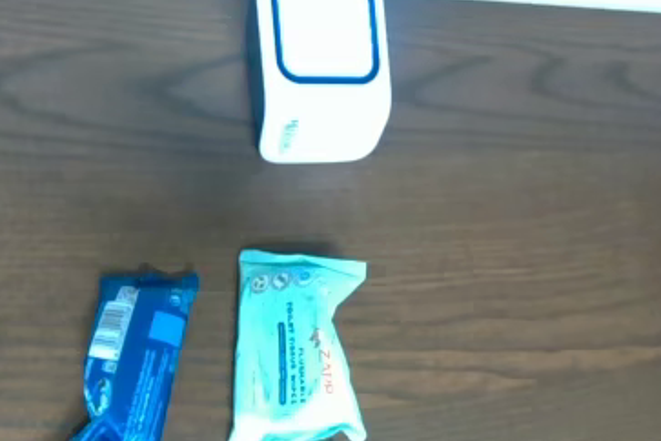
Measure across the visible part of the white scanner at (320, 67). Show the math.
True span ≈ 8.7 cm
Edges: (259, 67), (386, 67)
Apparent span = 386 − 259 = 127 px
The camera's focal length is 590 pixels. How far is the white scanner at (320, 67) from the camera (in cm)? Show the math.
Distance = focal length × true span ÷ apparent span = 590 × 8.7 ÷ 127 = 40.4 cm
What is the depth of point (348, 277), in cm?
37.0
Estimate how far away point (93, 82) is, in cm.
42.0
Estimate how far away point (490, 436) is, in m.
0.41
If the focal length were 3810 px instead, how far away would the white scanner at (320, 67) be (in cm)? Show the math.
Distance = focal length × true span ÷ apparent span = 3810 × 8.7 ÷ 127 = 261.0 cm
